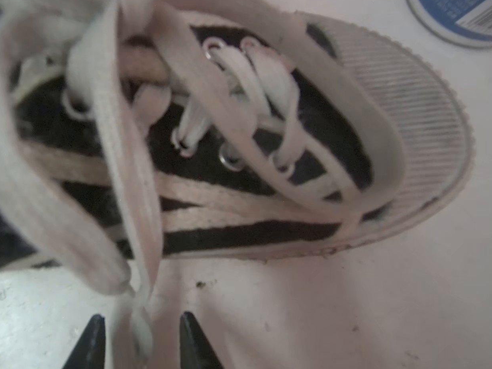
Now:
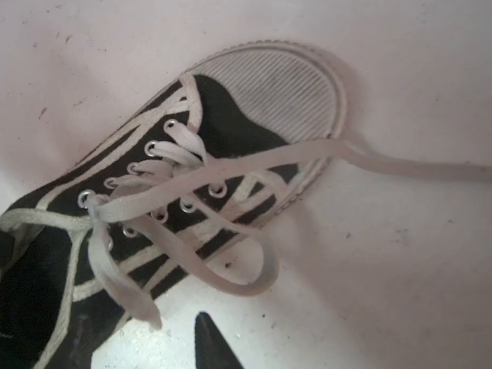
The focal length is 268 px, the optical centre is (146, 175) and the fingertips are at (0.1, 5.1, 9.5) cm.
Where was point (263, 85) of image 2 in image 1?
[388, 89]
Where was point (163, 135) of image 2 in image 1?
[237, 45]
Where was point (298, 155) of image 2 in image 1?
[391, 196]
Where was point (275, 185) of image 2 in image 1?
[351, 212]
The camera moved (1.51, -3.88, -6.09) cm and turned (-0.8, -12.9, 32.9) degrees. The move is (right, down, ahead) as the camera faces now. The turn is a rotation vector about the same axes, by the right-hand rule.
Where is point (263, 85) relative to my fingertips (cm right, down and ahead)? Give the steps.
Match in image 1: (388, 89)
Lens distortion: small
Without the rotation = (388, 89) rotated by (0.8, 12.9, -32.9) degrees = (405, -104)
Disparity in y = -104 - 85 = -189 px
Pixels from centre = -104 - 175 = -279 px
Depth = (focal length * move down - pixels from centre * move ahead) / disparity = (268 * (-3.88) - (-279) * (-6.09)) / (-189) = (-1039.84 - 1699.11) / (-189) = -2738.95 / (-189) = 14.5 cm
Right of the camera ~ 6.3 cm
Down from the camera ~ -4.6 cm
From the fingertips = (right, down, depth) - fingertips = (6.3, -4.6, 14.5) - (0.1, 5.1, 9.5) = (6.2, -9.7, 5.0) cm
Between the fingers? no
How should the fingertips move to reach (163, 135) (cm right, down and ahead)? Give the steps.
Match in image 1: (237, 45)
Lens distortion: small
Without the rotation = (237, 45) rotated by (0.8, 12.9, -32.9) degrees = (210, -18)
Disparity in y = -18 - 135 = -153 px
Pixels from centre = -18 - 175 = -193 px
Depth = (focal length * move down - pixels from centre * move ahead) / disparity = (268 * (-3.88) - (-193) * (-6.09)) / (-153) = (-1039.84 - 1175.37) / (-153) = -2215.21 / (-153) = 14.5 cm
Right of the camera ~ 0.9 cm
Down from the camera ~ -2.0 cm
From the fingertips = (right, down, depth) - fingertips = (0.9, -2.0, 14.5) - (0.1, 5.1, 9.5) = (0.8, -7.1, 5.0) cm
Between the fingers? no
